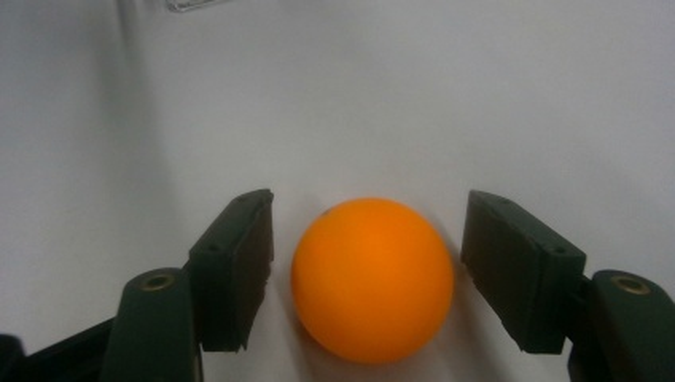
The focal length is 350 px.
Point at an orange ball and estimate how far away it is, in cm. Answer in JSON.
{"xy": [373, 279], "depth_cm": 7.3}
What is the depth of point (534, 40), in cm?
16.8
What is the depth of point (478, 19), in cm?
17.7
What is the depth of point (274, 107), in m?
0.149
